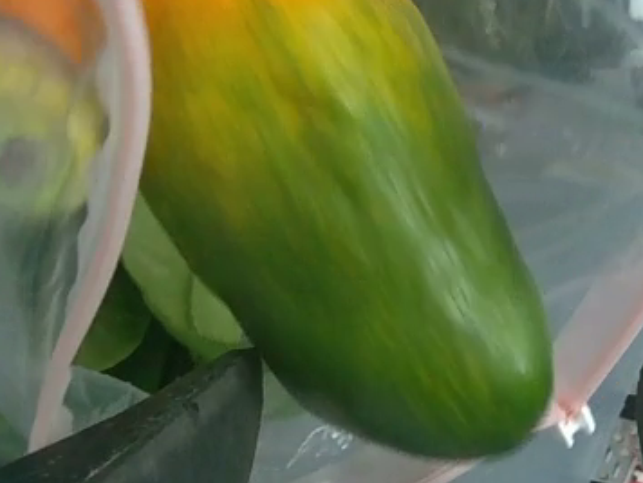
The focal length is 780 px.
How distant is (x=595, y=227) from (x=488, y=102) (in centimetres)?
2.4

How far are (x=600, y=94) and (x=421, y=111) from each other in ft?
0.080

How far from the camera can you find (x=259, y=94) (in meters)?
0.107

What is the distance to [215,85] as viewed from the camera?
0.366ft

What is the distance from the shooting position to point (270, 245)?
11.3 cm

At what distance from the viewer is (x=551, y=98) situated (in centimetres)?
10.6

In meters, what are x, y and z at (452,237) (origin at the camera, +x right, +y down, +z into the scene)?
(0.018, 0.000, 0.107)

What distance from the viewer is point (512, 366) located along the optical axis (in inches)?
4.28

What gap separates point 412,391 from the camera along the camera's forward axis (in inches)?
4.39

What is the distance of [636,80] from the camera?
0.321 feet

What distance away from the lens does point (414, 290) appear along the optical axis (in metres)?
0.107

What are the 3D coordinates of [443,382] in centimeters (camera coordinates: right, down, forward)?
(1.7, 2.0, 10.9)

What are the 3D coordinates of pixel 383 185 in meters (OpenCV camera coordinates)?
(0.009, -0.007, 0.105)

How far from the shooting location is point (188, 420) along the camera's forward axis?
0.368 feet
